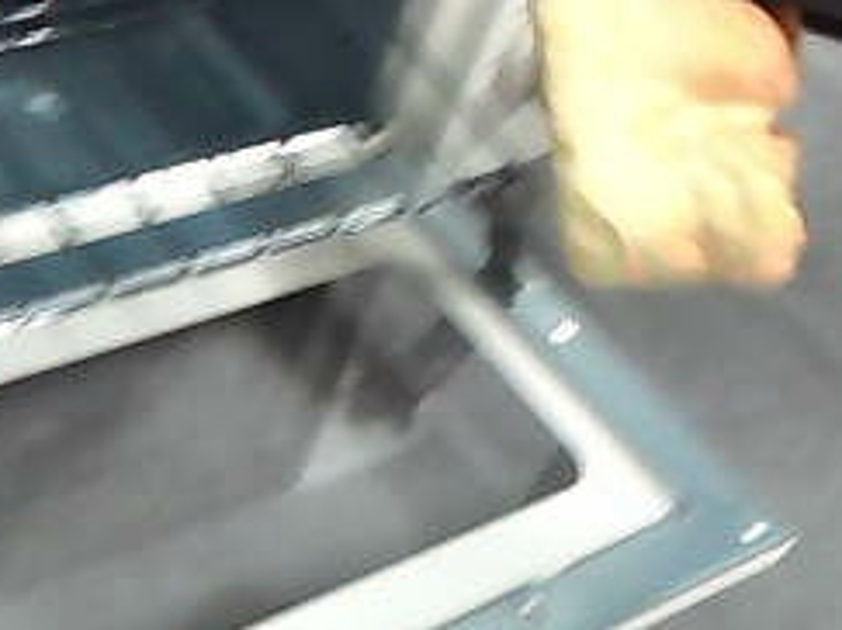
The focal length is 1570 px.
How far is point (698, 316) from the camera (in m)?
0.531
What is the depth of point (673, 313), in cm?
53.0
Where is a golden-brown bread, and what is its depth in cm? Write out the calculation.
Pixel: (667, 77)
Opposite edges: (537, 30), (749, 0)
Apparent span = √((749 - 537)² + (30 - 0)²) = 214 px
Physical span ≈ 3.6 cm
Depth = focal length × physical span / apparent span = 1570 × 3.6 / 214 = 26.4 cm
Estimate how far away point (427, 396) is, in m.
0.477
